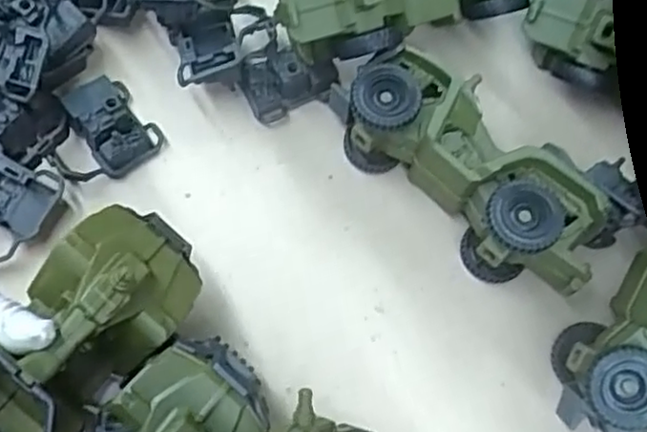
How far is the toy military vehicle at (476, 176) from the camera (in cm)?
47.3
